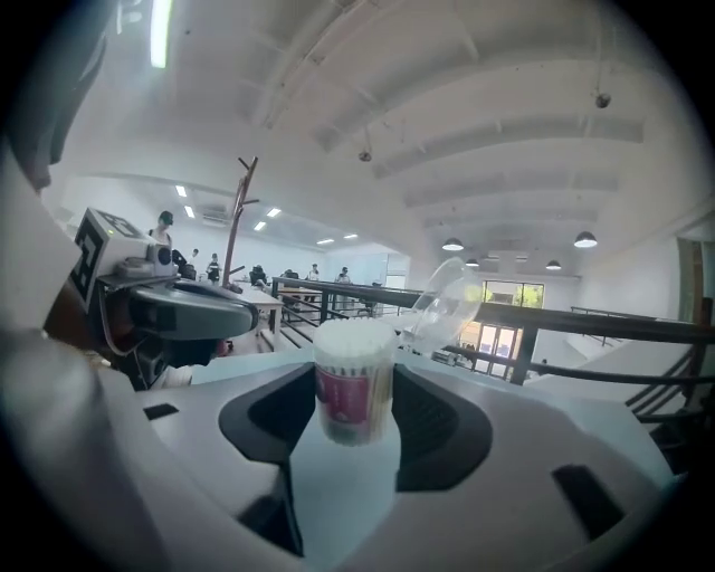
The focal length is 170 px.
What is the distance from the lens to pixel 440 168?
10.237ft

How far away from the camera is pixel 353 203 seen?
368.9 centimetres

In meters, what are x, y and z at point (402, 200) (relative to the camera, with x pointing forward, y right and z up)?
(4.692, 1.385, 2.380)

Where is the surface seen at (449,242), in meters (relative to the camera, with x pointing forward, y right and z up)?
(3.752, 2.265, 0.897)

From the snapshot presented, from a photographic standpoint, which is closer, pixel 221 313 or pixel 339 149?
pixel 221 313

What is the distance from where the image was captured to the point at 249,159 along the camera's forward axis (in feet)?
6.830

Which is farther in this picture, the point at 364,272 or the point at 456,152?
the point at 364,272

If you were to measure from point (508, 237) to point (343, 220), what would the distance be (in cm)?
504.4

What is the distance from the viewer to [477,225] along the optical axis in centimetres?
441.8

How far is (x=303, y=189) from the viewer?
2865 mm

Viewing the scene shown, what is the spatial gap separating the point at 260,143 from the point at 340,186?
1766 mm

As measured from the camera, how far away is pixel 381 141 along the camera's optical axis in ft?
8.921

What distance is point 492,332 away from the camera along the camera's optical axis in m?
5.646

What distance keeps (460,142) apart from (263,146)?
3.507 metres

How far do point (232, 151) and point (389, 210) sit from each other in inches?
150.87

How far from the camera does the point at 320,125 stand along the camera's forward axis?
232.9 cm

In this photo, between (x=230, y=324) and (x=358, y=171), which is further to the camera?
(x=358, y=171)

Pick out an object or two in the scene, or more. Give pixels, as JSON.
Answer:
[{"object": "cotton swab container", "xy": [354, 381]}]
